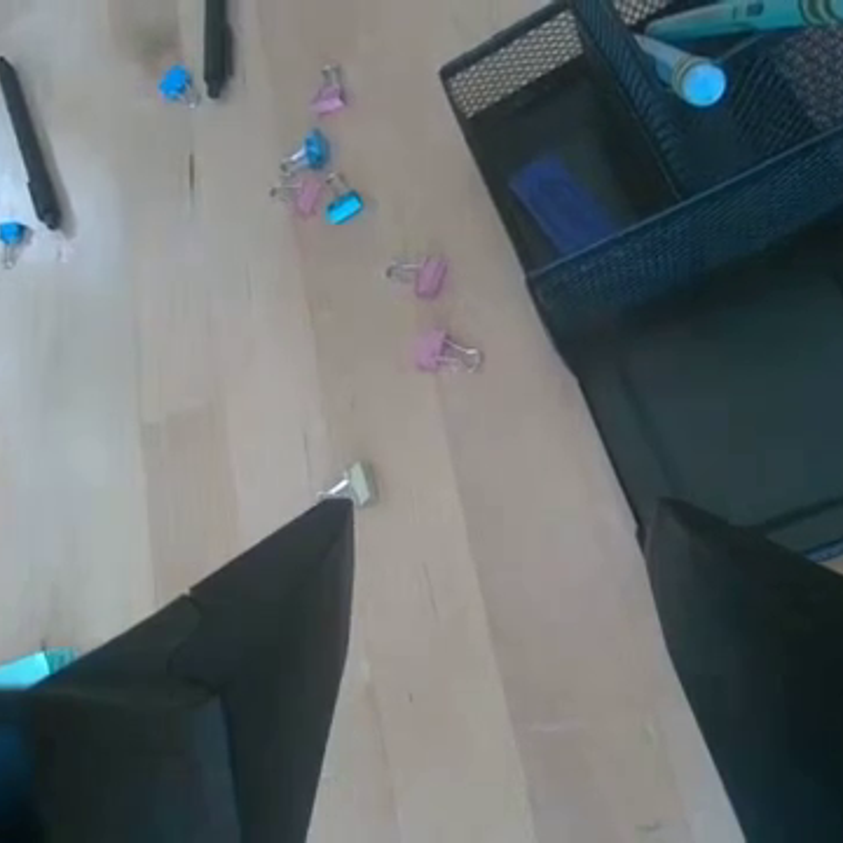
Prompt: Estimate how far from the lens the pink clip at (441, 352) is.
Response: Roughly 0.291 m.

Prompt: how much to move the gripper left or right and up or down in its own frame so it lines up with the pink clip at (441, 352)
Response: Left 0.004 m and down 0.021 m.

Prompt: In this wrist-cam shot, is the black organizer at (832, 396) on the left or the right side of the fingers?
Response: Right.

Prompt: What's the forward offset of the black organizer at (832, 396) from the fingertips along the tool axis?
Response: Roughly 0.122 m.

